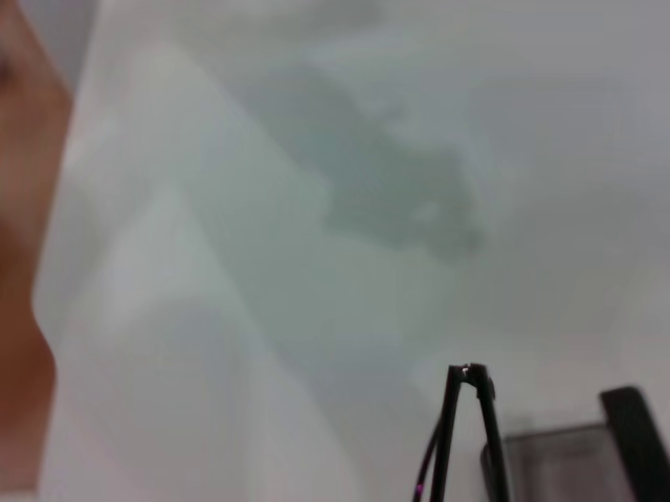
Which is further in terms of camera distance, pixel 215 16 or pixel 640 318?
pixel 215 16

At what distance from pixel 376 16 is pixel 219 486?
39.4cm

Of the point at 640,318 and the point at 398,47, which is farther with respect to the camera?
the point at 398,47

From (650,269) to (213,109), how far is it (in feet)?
1.130

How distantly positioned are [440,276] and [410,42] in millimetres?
223

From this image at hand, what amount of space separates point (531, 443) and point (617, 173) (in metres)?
0.205

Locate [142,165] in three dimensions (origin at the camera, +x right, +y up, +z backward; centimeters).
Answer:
(-15.5, 6.8, -49.7)

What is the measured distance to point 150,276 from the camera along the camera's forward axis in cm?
43.5

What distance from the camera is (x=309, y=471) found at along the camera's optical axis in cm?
33.9

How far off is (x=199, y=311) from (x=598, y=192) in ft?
0.912

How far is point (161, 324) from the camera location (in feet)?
1.361

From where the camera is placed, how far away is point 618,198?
427mm

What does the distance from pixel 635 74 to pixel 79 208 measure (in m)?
0.427

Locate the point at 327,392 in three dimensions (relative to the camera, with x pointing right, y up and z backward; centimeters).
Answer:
(-0.9, -8.1, -36.5)

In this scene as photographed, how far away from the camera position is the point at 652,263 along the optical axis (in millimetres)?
398

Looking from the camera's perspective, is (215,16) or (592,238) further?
(215,16)

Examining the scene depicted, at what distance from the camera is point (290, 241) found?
43.7cm

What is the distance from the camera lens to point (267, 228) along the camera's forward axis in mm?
448

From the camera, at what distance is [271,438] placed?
0.352 metres

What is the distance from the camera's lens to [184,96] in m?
0.531

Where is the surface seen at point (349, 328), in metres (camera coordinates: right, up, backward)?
(0.004, -0.047, -0.387)
